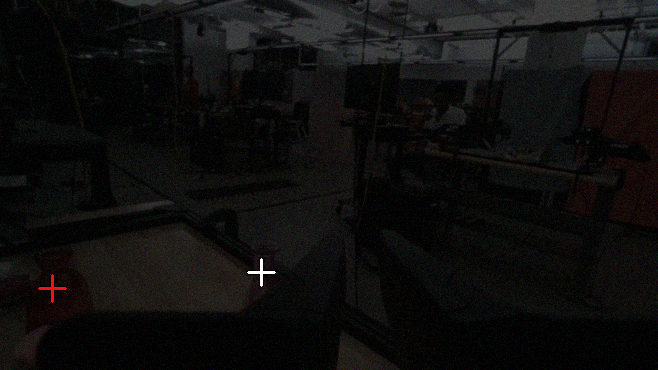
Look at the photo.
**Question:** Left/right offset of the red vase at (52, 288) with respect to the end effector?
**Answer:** left 336 millimetres

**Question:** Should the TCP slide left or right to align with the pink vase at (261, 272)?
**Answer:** left

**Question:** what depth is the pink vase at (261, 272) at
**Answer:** 382 millimetres

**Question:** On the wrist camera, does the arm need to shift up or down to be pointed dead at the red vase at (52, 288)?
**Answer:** down

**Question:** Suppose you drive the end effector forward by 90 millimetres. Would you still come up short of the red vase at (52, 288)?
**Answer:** yes

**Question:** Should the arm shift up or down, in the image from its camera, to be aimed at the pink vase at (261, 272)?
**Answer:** down

